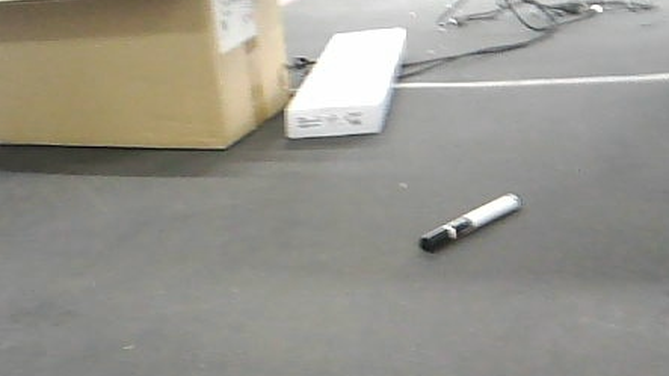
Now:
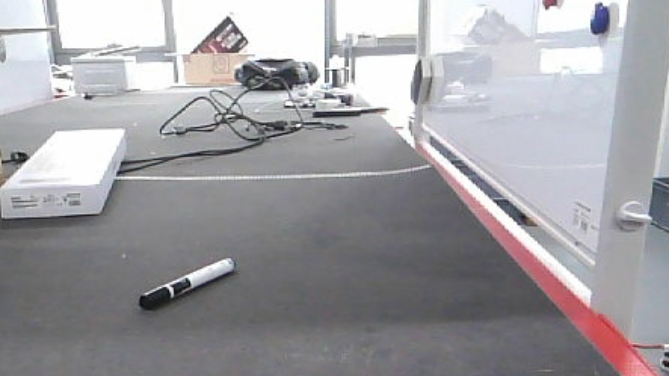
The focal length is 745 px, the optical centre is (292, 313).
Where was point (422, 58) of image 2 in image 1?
out of view
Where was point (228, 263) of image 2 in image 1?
[512, 200]
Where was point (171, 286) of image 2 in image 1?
[452, 227]
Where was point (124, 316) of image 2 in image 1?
[406, 258]
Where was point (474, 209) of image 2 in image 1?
out of view
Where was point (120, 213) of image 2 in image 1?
[399, 131]
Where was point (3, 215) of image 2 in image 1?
[290, 134]
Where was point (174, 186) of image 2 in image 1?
[453, 96]
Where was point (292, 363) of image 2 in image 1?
[580, 329]
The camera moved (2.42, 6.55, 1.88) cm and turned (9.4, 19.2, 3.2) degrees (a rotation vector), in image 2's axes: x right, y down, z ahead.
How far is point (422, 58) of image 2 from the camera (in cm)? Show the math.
In image 1: out of view, so can't triangulate
Depth by eye ~ 168.5 cm
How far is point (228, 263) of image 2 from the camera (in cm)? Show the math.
In image 1: (512, 200)
Lens distortion: small
Corrected for the turn = (512, 200) rotated by (-9.4, -19.2, -3.2) degrees = (252, 321)
Shift in y = 321 - 263 = 58 px
Pixels from centre = 321 - 313 = 8 px
Depth = (focal length * move down - pixels from centre * move ahead) / shift = (745 * 6.55 - 8 * 1.88) / 58 = (4879.75 - 15.04) / 58 = 4864.71 / 58 = 83.9 cm
